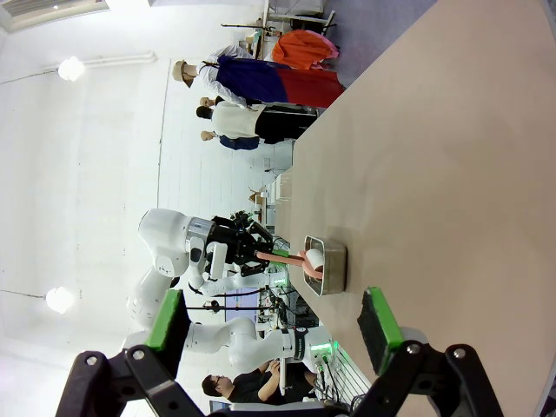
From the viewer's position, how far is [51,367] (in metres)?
3.158

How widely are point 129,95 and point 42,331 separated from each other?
3.943 metres

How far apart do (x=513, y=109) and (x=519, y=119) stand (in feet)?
0.041

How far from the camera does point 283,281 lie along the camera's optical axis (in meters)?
2.206

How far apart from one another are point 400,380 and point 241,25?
457.4 centimetres

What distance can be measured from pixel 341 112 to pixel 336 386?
95.0 cm

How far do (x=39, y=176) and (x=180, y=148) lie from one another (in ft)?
7.637

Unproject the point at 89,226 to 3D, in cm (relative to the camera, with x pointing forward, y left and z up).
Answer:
(402.6, 277.4, -19.5)

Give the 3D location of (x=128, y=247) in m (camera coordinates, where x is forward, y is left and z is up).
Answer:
(4.177, 2.191, -0.494)

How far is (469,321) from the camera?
28.7 cm

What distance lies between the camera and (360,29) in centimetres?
259.4

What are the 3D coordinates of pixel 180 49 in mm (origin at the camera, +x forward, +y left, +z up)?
(4302, 1556, 2547)

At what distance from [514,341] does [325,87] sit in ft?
8.111

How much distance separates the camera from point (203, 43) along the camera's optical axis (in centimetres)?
424.0

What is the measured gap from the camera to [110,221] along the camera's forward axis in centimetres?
412.1

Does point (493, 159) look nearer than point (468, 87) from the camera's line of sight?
Yes

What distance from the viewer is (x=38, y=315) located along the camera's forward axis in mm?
3672

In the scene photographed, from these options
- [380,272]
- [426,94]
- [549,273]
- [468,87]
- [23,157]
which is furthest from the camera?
[23,157]

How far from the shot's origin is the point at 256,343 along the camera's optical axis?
106.9 centimetres

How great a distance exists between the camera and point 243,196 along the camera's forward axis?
4.835 meters

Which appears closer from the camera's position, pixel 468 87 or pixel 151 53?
pixel 468 87

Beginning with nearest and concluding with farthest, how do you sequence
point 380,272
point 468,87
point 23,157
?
1. point 468,87
2. point 380,272
3. point 23,157

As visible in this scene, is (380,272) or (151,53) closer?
(380,272)
